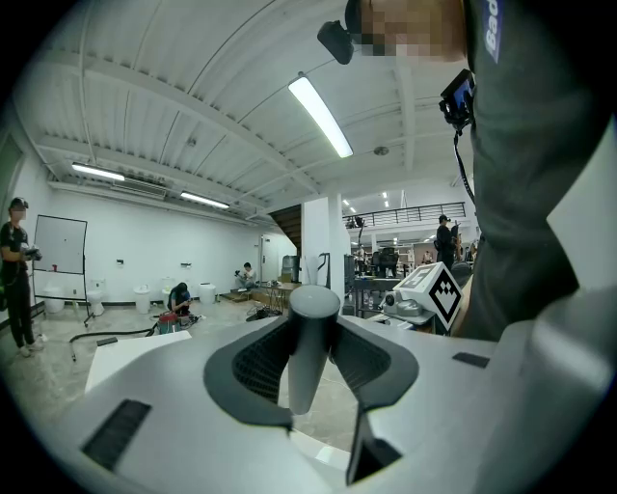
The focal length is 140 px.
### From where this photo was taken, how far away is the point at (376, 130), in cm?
Its depth is about 163.6cm.

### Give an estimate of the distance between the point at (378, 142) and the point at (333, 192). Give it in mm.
About 1401mm.

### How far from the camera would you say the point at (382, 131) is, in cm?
It's roughly 163.8cm from the lens.

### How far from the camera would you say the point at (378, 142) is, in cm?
185.9cm.

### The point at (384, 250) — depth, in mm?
Around 3242mm.

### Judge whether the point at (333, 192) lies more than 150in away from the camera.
no

